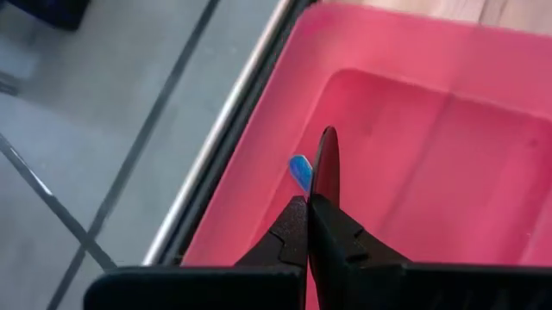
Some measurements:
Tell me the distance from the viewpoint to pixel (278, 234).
7.3 centimetres.
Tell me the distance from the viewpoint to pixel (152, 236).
131.8 centimetres.
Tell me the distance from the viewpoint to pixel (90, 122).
167.0 centimetres.
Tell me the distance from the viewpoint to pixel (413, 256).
18.3 centimetres.
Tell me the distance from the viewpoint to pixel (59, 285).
151.2 centimetres.
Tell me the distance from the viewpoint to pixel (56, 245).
158.4 centimetres.
